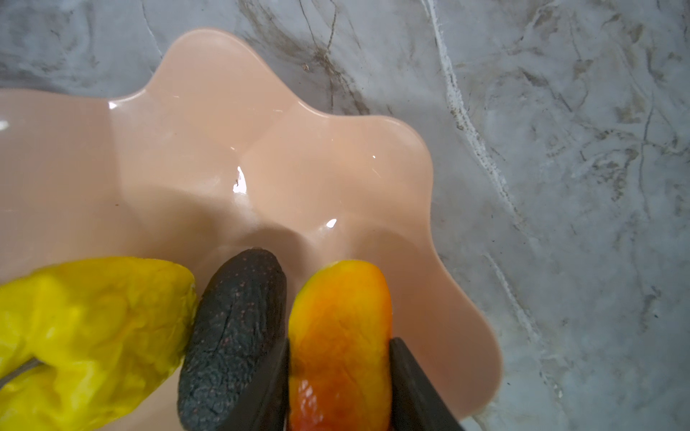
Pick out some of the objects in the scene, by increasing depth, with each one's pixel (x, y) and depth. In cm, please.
1. yellow toy bell pepper: [106, 333]; 8.6 cm
2. black toy avocado: [240, 316]; 11.3 cm
3. pink scalloped bowl: [215, 158]; 13.7 cm

